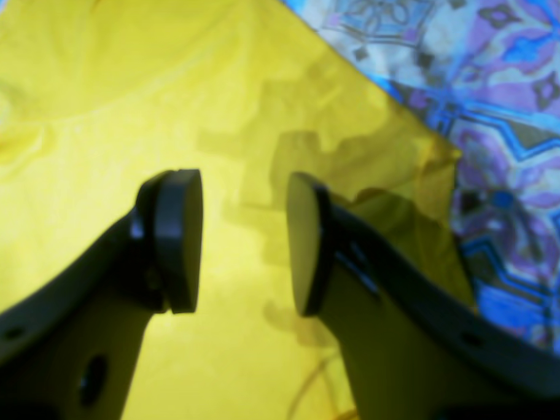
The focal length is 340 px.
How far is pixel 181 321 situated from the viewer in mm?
212

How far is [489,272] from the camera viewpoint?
185mm

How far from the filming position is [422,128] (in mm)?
196

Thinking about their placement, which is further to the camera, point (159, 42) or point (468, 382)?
point (159, 42)

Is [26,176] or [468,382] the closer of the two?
[468,382]

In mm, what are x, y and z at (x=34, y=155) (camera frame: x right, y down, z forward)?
(-195, -43, 245)

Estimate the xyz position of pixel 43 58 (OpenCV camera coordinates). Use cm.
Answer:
(-19.1, -12.3, 25.1)

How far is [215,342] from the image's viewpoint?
207 millimetres

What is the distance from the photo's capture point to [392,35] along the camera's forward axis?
0.667ft

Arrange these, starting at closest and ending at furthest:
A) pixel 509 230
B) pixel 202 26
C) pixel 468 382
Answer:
pixel 468 382 < pixel 509 230 < pixel 202 26

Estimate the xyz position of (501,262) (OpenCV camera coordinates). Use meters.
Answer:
(0.111, 0.027, 0.185)

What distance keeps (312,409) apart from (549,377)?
171 mm

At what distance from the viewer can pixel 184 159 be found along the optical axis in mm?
221

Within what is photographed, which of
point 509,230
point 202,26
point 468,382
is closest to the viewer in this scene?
point 468,382

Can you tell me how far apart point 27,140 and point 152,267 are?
9.56 inches

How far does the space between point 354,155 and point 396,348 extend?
146mm

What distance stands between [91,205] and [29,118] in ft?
0.313

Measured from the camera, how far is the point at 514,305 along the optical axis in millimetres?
182

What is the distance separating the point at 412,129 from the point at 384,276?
0.476 feet

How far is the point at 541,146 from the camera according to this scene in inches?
7.31

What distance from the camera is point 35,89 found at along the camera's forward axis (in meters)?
0.249

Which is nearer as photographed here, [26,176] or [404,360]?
[404,360]

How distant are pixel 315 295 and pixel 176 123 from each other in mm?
172
